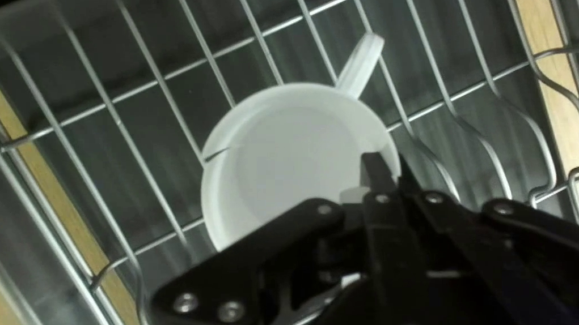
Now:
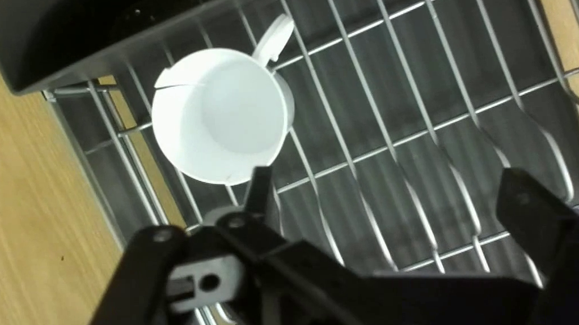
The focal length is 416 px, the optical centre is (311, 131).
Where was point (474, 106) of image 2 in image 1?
[449, 93]
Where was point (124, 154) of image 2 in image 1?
[13, 176]
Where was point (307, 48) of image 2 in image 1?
[260, 28]
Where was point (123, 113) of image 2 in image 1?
[4, 117]
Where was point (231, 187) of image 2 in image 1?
[166, 206]
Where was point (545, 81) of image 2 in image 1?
[517, 65]
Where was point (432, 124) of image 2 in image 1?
[407, 115]
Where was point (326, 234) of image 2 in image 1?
hidden
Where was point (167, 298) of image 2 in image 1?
on the gripper
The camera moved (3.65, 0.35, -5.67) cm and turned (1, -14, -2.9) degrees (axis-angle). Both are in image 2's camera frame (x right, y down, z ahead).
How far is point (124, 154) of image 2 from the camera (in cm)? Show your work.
In image 1: (13, 176)
Lens distortion: small
Without the rotation = (13, 176) rotated by (-1, 14, 2.9) degrees = (144, 166)
Disparity in x = 144 − 124 = 20 px
Pixels from centre = 144 − 311 = -167 px
Depth = (focal length × move right − pixels from centre × move ahead) / disparity = (416 × 3.65 − (-167) × (-5.67)) / 20 = (1518.4 − 946.89) / 20 = 571.51 / 20 = 28.6 cm
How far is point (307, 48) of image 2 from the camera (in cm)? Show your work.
In image 1: (260, 28)
Lens distortion: small
Without the rotation = (260, 28) rotated by (-1, 14, 2.9) degrees = (367, 36)
Disparity in x = 367 − 307 = 60 px
Pixels from centre = 367 − 311 = 56 px
Depth = (focal length × move right − pixels from centre × move ahead) / disparity = (416 × 3.65 − 56 × (-5.67)) / 60 = (1518.4 − (-317.52)) / 60 = 1835.92 / 60 = 30.6 cm
